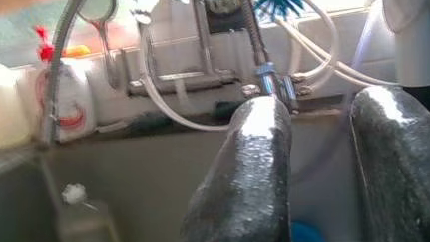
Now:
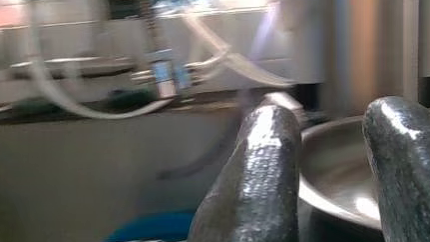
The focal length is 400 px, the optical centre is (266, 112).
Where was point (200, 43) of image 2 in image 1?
[302, 51]
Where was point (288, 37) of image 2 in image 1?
[394, 39]
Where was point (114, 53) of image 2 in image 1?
[217, 67]
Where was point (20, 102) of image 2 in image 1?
[136, 117]
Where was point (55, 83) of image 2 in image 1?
[165, 98]
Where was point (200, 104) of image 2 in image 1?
[302, 113]
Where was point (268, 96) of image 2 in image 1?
hidden
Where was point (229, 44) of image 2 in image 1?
[333, 51]
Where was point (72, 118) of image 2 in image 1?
[182, 131]
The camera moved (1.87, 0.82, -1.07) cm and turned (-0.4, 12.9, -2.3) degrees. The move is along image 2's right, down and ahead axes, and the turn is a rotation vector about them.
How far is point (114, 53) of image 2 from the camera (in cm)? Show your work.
Same point in image 1: (217, 67)
Lens distortion: small
With the camera's turn undone = (217, 67) rotated by (0.4, -12.9, 2.3) degrees = (123, 58)
Disparity in x = 123 - 114 = 9 px, too small to triangulate
Estimated depth ≈ 58.0 cm
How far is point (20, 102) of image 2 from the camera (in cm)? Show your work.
Same point in image 1: (136, 117)
Lens distortion: small
With the camera's turn undone = (136, 117) rotated by (0.4, -12.9, 2.3) degrees = (27, 107)
Disparity in x = 27 - 20 = 7 px, too small to triangulate
Estimated depth ≈ 58.0 cm
